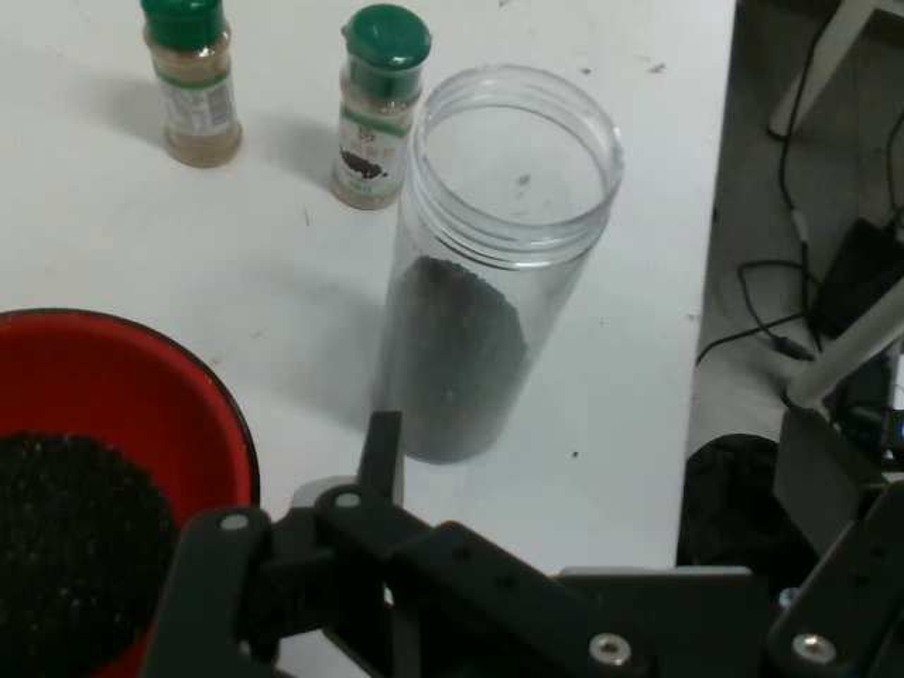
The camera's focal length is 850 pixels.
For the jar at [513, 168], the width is six centimetres.
